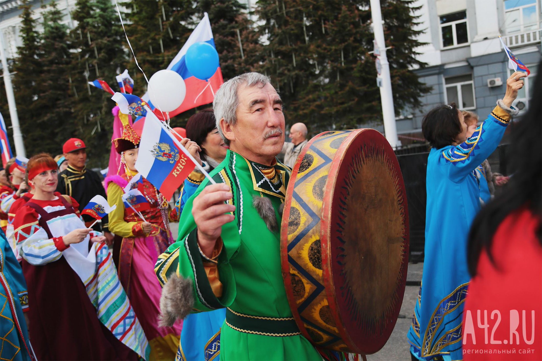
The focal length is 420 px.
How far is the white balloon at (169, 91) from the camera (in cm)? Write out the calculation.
Edges: (167, 69), (167, 112)
Physical span ≈ 30.0 cm
Span in pixels = 112 - 69 = 43 px
Depth = focal length · physical span / span in pixels = 420 · 30.0 / 43 = 293.0 cm
